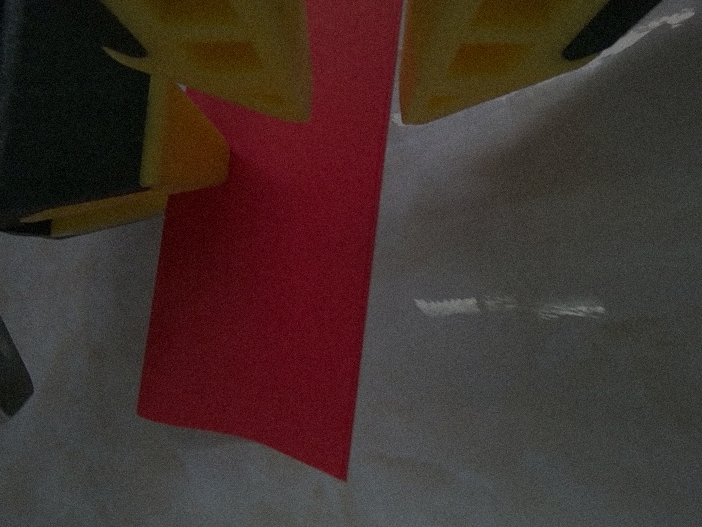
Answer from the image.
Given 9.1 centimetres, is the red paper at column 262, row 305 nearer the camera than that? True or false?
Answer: false
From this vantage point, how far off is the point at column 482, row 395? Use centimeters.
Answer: 9.9
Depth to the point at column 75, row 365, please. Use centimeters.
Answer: 23.2
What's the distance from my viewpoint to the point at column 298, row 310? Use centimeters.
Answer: 13.7
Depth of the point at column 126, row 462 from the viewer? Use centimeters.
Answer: 18.5
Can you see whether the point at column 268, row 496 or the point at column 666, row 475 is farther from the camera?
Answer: point at column 268, row 496
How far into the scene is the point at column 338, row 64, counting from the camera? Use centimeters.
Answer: 14.3
